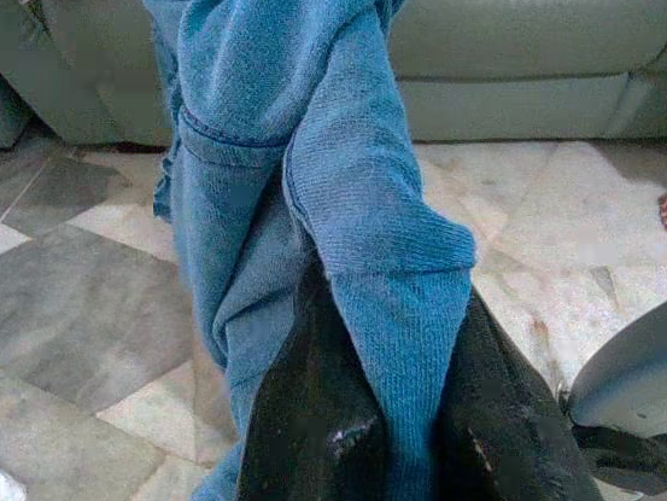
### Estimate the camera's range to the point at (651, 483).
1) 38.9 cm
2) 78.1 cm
1) 38.9 cm

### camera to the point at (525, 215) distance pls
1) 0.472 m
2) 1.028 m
2) 1.028 m

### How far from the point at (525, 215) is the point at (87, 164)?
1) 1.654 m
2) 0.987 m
2) 0.987 m

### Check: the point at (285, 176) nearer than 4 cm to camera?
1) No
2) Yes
1) No

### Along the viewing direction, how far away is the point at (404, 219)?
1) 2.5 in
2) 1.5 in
1) 2.5 in

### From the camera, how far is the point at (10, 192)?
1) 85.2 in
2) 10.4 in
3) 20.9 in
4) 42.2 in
4) 42.2 in

